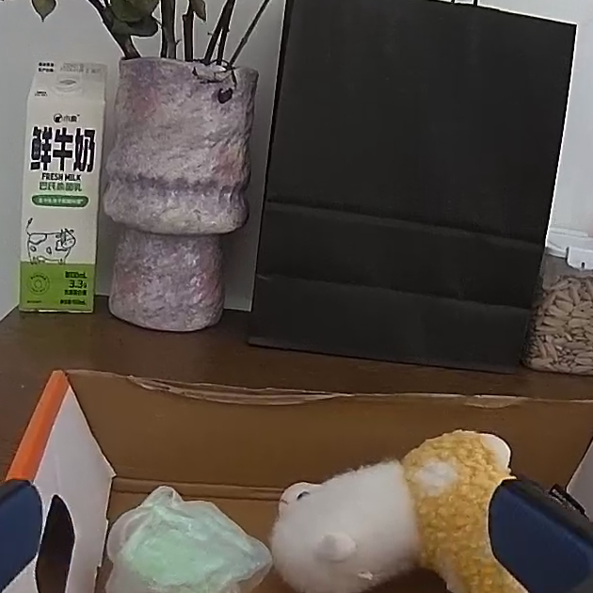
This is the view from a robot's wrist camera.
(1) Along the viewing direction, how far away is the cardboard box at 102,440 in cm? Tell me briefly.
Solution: 36.9 centimetres or so.
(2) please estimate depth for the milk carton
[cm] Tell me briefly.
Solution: Its depth is about 59.2 centimetres.
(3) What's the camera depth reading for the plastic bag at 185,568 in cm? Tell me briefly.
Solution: Roughly 25.5 centimetres from the viewpoint.
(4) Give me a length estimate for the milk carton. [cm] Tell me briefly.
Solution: Looks like 23.1 centimetres.
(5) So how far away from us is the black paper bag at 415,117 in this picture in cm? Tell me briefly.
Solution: 58.1 centimetres from the camera.
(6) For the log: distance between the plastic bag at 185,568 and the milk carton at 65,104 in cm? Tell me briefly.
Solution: ~46.4 centimetres
